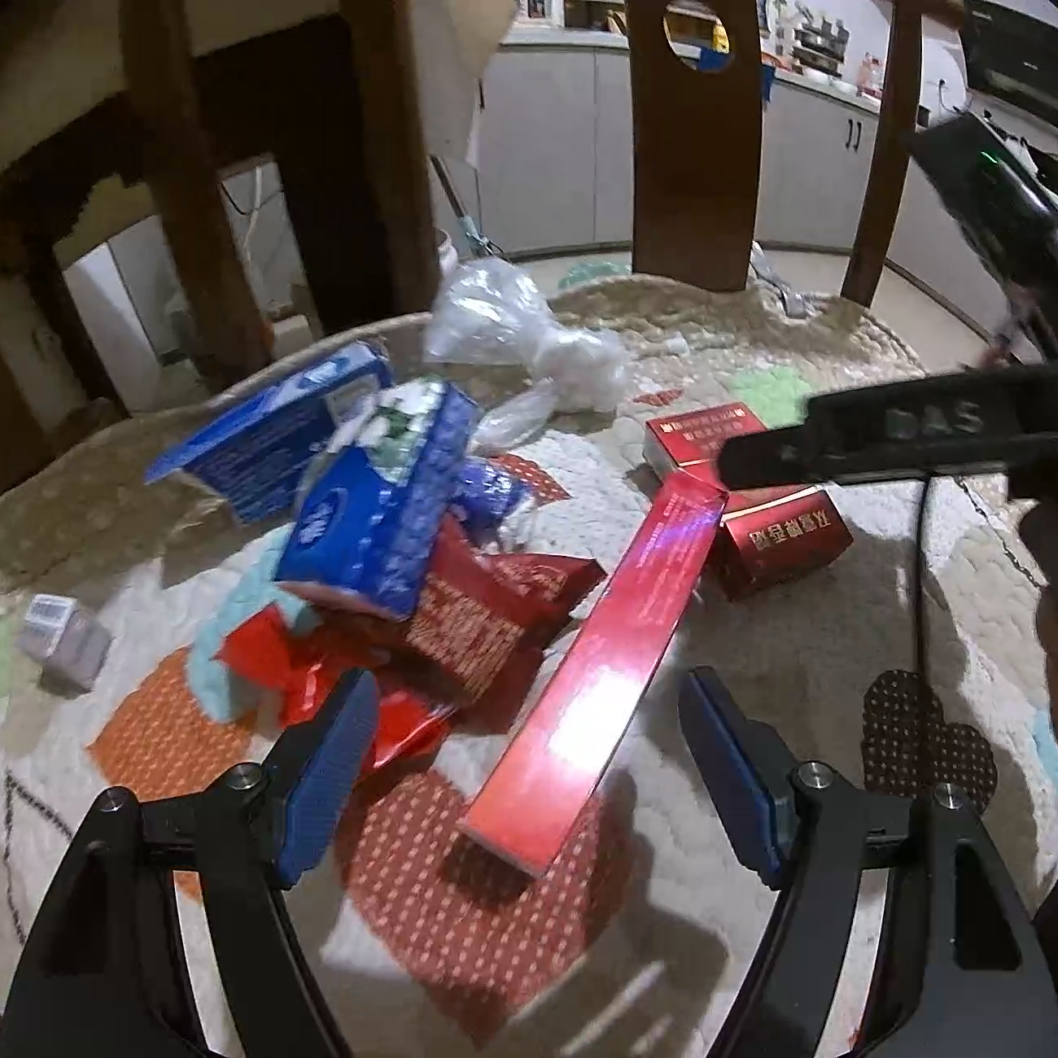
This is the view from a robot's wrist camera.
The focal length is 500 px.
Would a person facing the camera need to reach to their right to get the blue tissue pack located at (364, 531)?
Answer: Yes
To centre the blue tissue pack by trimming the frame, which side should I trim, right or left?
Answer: Right
